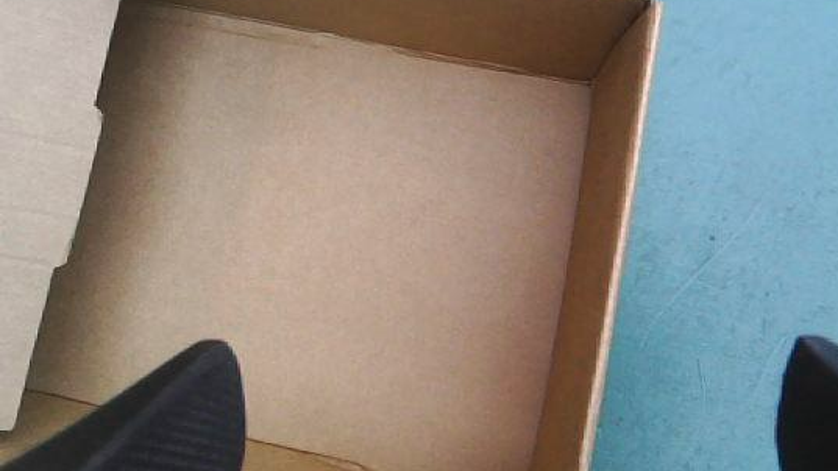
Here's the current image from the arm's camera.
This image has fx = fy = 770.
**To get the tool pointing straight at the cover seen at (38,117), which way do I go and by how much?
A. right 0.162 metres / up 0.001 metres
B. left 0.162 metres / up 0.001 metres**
B.

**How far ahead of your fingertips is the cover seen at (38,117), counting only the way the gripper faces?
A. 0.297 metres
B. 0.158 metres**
B.

